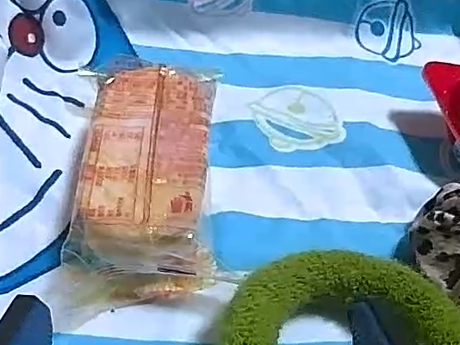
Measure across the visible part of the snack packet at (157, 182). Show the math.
Physical size ≈ 3.9 cm
Edges: (74, 182), (205, 183)
Size in the image = sqrt((205 - 74)^2 + (183 - 182)^2) = 131 px
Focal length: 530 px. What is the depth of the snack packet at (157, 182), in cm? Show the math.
Depth = focal length * physical size / size in the image = 530 * 3.9 / 131 = 15.8 cm
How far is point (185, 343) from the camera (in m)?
0.15
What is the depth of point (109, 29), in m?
0.23
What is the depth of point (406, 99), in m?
0.23
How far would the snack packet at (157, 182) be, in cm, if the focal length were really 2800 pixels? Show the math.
Depth = focal length * physical size / size in the image = 2800 * 3.9 / 131 = 83.4 cm
